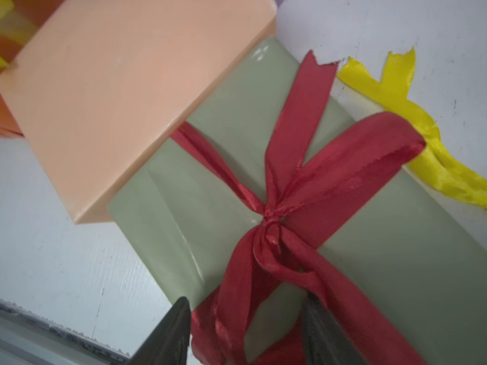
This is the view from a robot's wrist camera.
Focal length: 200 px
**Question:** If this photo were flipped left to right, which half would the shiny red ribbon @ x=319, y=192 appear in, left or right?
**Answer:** Left

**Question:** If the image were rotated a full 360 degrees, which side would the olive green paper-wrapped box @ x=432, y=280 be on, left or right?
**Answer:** Right

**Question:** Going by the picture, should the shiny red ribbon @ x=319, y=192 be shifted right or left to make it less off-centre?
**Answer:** Left

